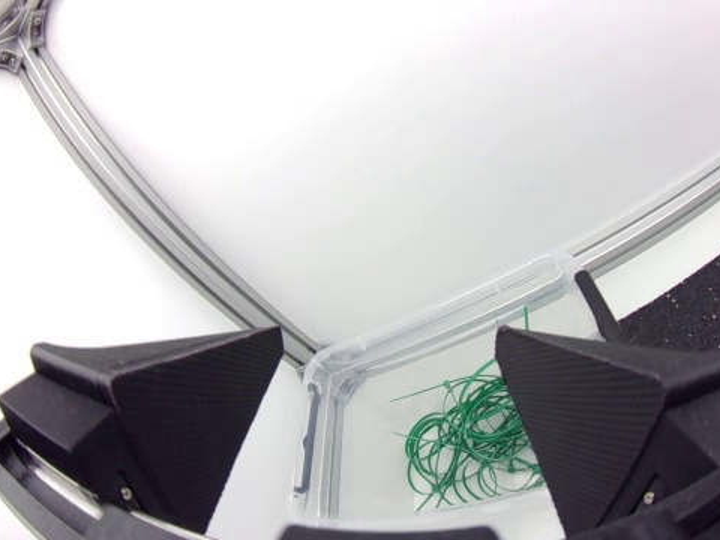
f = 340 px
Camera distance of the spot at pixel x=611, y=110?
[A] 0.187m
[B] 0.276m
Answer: [B] 0.276m
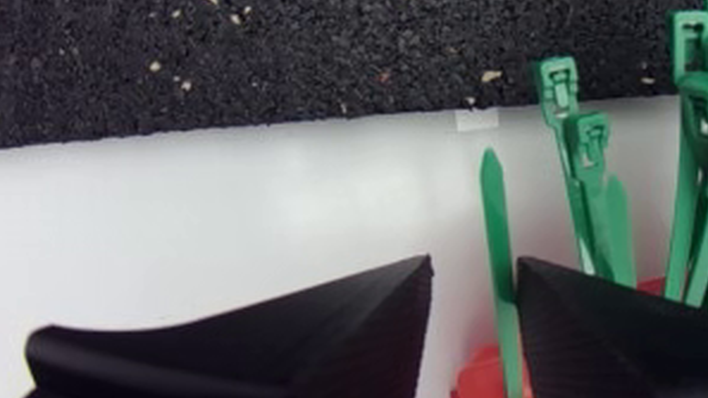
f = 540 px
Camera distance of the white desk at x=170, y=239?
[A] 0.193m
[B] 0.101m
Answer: [A] 0.193m
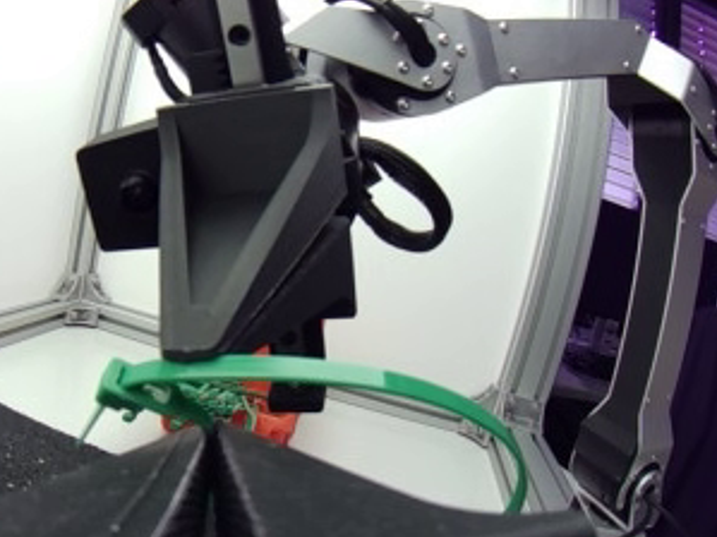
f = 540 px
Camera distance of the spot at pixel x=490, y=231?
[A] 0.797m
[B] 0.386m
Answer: [A] 0.797m
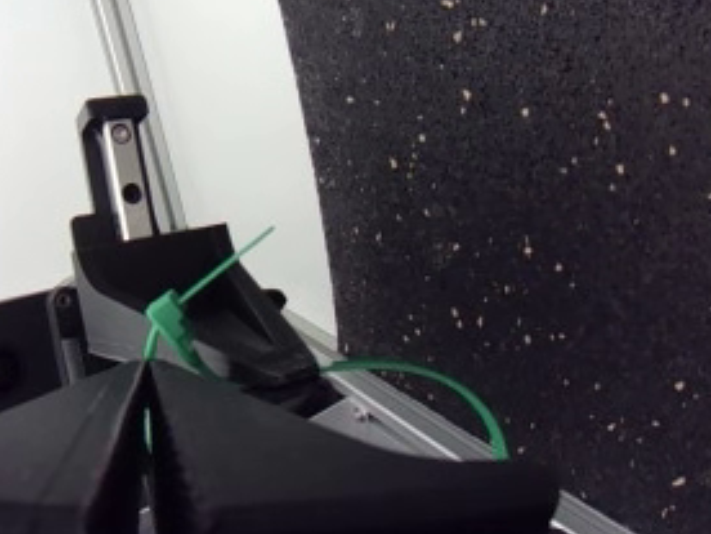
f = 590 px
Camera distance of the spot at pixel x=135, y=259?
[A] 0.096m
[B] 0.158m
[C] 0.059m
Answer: [B] 0.158m
